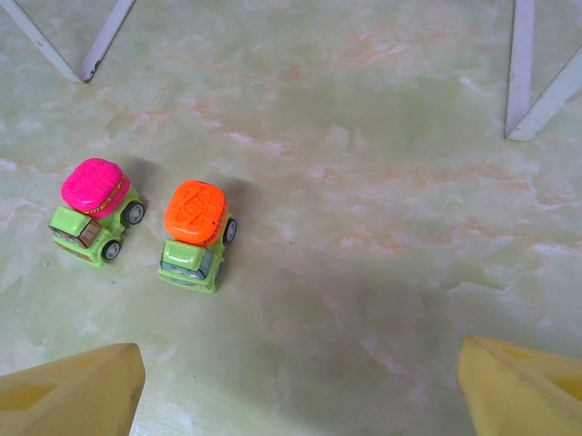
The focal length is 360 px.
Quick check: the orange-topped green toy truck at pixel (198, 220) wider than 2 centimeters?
Yep
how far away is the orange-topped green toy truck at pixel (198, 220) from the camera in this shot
The camera is 16.2 centimeters from the orange-topped green toy truck at pixel (198, 220).
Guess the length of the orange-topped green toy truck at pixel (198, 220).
Best guess, 5.4 centimeters.
